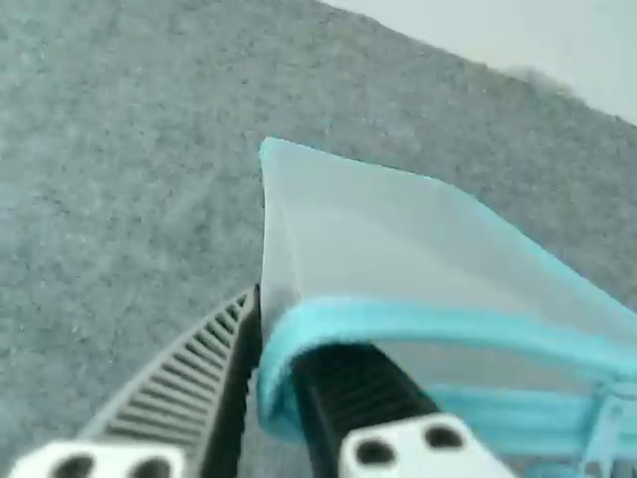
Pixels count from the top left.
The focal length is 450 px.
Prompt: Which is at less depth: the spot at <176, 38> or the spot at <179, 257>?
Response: The spot at <179, 257>.

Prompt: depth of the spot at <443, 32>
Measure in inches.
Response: 15.1 in.

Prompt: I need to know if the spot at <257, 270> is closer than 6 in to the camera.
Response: No.

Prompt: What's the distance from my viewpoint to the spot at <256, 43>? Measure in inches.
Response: 13.9 in.

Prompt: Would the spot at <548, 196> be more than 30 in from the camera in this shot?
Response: No.

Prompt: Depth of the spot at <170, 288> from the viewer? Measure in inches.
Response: 9.4 in.

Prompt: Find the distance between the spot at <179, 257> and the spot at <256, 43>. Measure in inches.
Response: 7.7 in.

